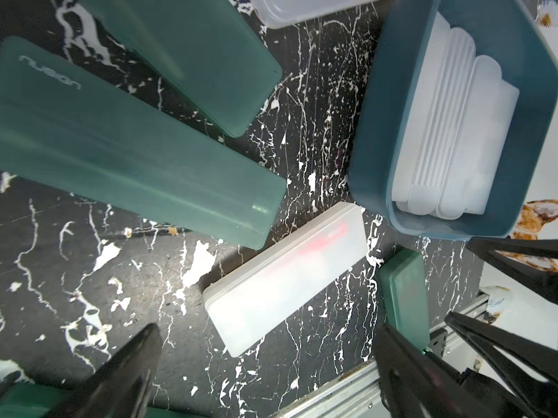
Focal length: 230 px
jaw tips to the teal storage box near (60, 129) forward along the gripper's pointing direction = 7.9 cm.
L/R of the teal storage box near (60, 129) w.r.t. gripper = Left.
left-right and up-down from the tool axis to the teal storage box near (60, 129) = Left by 12.3 cm, up by 6.3 cm.
